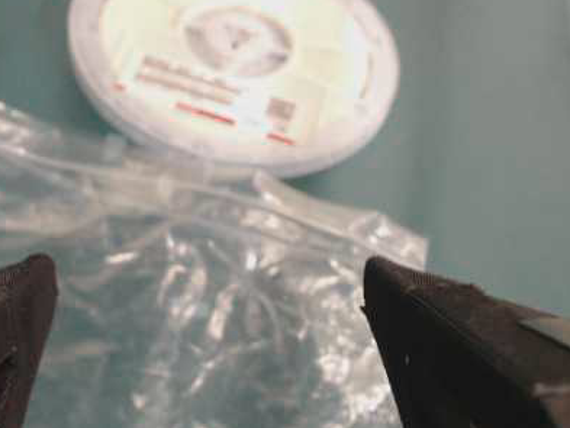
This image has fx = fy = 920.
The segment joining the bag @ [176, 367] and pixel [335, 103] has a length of 16.5 centimeters.
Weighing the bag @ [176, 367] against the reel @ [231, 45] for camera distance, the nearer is the bag.
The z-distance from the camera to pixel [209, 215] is 40.2 centimeters.
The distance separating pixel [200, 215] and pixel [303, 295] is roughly 5.7 centimeters.
